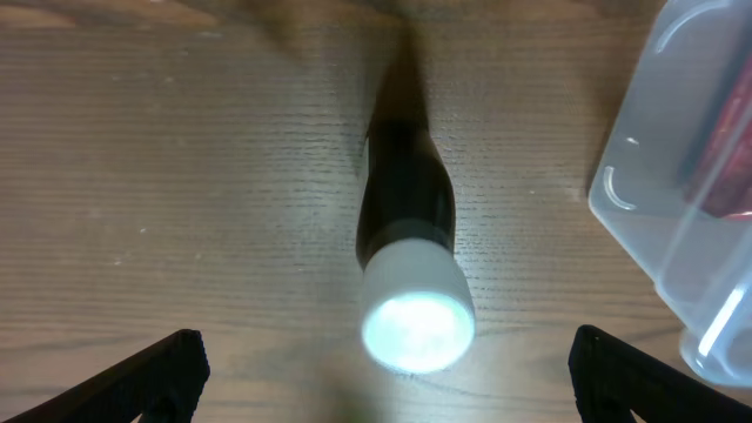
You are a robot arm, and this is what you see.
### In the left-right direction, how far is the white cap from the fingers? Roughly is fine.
1 cm right

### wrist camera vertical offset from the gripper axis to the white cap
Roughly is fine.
1 cm up

